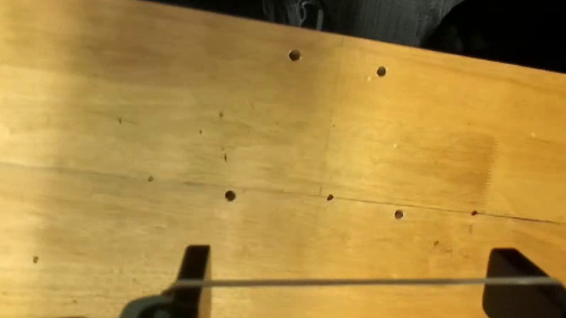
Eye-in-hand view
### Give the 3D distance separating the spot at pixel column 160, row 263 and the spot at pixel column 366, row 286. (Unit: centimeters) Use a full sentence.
The actual distance between the spot at pixel column 160, row 263 and the spot at pixel column 366, row 286 is close to 19.3 centimetres.

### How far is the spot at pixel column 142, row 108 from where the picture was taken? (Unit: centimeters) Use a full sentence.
From where the picture was taken, the spot at pixel column 142, row 108 is about 42.2 centimetres away.

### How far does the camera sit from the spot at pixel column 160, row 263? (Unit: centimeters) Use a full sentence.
The camera is separated from the spot at pixel column 160, row 263 by 43.9 centimetres.

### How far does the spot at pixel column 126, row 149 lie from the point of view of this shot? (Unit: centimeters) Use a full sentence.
The spot at pixel column 126, row 149 appears at a camera distance of 42.3 centimetres.

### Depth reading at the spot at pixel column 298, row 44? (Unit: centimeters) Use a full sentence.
The z-distance from the camera to the spot at pixel column 298, row 44 is 44.6 centimetres.

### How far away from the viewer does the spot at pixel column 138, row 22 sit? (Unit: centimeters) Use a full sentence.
Looking through the camera, the spot at pixel column 138, row 22 is about 41.4 centimetres away.

